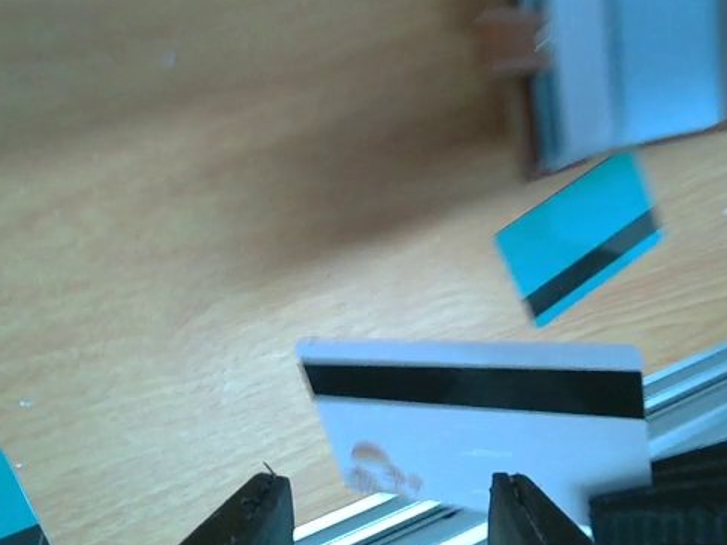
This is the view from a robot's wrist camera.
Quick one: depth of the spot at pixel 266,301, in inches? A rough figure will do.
10 inches.

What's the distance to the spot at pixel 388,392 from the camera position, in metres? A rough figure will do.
0.14 metres.

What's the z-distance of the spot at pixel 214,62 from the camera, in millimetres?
221 millimetres.

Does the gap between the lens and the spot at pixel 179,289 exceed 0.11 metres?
Yep.

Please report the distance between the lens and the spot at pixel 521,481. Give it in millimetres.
87 millimetres.

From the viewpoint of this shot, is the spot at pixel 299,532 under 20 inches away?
Yep.

